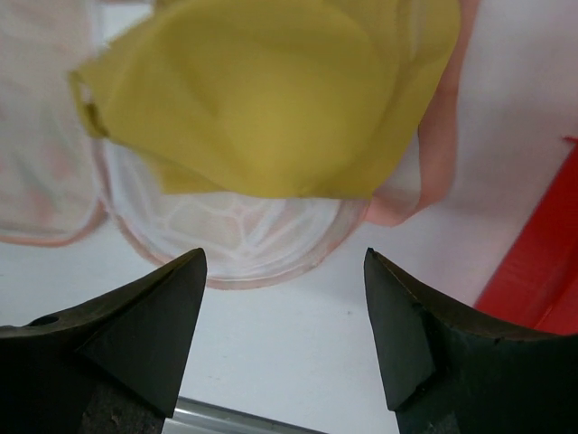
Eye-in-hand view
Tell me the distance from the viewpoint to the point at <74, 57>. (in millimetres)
About 209 millimetres from the camera.
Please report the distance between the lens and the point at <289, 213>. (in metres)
Its depth is about 0.238 metres.
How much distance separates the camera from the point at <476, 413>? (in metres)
0.061 metres or so.
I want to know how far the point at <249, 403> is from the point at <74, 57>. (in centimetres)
roughly 30.4 centimetres
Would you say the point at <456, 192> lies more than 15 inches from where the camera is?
no
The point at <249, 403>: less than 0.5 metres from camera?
yes
